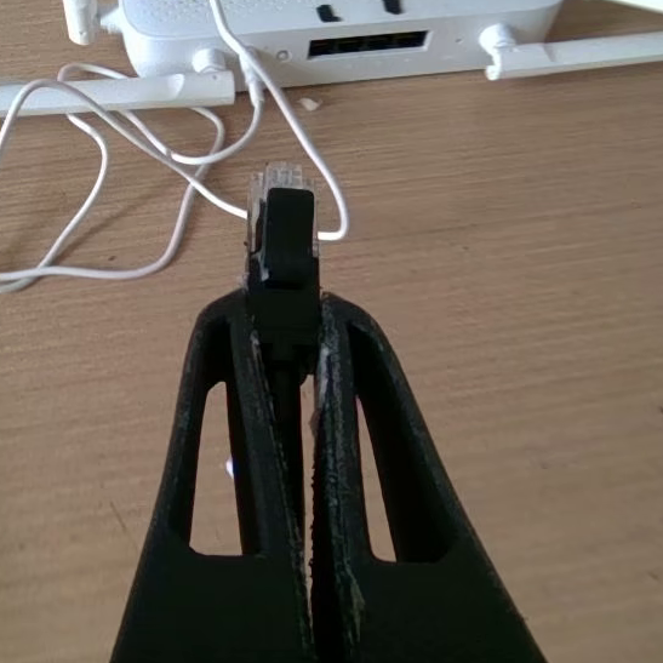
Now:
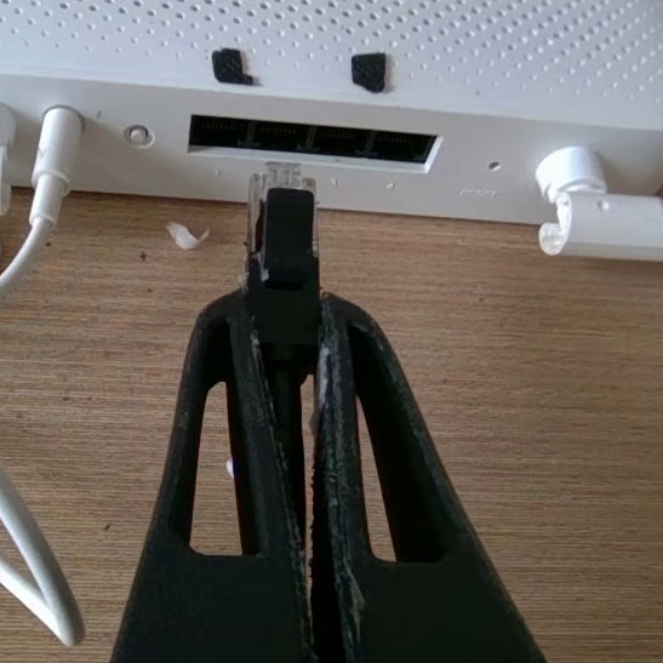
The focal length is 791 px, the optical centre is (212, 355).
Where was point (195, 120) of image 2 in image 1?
[311, 43]
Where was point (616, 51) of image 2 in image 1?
out of view
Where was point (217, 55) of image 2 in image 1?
[318, 9]
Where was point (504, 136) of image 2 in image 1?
[461, 25]
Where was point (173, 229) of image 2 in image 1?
[304, 101]
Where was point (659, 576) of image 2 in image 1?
[561, 213]
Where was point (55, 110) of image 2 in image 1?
[244, 50]
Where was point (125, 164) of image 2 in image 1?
[281, 71]
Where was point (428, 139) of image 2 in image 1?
[424, 33]
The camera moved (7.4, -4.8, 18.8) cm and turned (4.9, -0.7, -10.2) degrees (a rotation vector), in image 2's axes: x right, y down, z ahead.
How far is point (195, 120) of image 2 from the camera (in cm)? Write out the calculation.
Match in image 1: (311, 43)
Lens distortion: small
Without the rotation = (311, 43) rotated by (-4.9, 0.7, 10.2) degrees = (364, 140)
Shift in x = 364 - 195 = 169 px
Pixels from centre = 364 - 212 = 152 px
Depth = (focal length × move right - pixels from centre × move ahead) / shift = (791 × 7.4 - 152 × 18.8) / 169 = (5853.4 - 2857.6) / 169 = 2995.8 / 169 = 17.7 cm
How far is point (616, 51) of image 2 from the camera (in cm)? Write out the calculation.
Match in image 1: out of view, so can't triangulate
Depth by eye ≈ 18.1 cm
